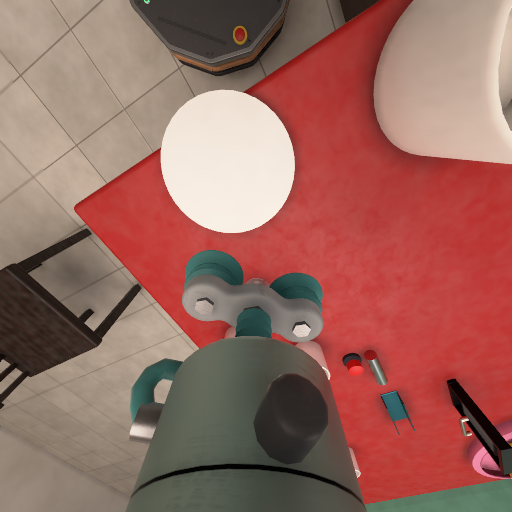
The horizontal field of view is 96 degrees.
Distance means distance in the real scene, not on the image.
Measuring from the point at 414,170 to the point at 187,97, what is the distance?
1.028 metres

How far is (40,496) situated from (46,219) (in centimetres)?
302.1

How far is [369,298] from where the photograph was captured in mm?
622

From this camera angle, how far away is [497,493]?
182.8 centimetres

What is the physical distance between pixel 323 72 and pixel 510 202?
0.492 metres

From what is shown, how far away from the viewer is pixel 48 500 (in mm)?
2387

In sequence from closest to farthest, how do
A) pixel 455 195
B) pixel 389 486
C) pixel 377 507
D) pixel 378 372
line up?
pixel 455 195 → pixel 378 372 → pixel 389 486 → pixel 377 507

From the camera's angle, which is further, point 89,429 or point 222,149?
point 89,429

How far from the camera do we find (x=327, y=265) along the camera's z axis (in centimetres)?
57.8

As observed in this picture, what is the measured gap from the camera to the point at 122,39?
3.178ft

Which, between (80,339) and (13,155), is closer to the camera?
(80,339)

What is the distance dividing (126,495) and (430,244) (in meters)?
4.543

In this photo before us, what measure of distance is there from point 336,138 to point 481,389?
981 mm

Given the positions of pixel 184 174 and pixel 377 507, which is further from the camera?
pixel 377 507

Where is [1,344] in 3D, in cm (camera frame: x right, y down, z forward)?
(-122.0, 42.4, 110.3)

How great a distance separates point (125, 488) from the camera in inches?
115.82

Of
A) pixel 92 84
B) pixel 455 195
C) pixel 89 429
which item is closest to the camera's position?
pixel 455 195

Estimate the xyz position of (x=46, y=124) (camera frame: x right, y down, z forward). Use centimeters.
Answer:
(-101.4, -63.7, 111.4)

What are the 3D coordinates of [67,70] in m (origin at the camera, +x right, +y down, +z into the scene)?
(-0.834, -0.821, 1.018)

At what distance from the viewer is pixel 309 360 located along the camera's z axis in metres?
0.065

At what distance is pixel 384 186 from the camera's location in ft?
1.607

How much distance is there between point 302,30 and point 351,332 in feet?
3.903

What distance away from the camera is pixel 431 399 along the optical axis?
2.675ft
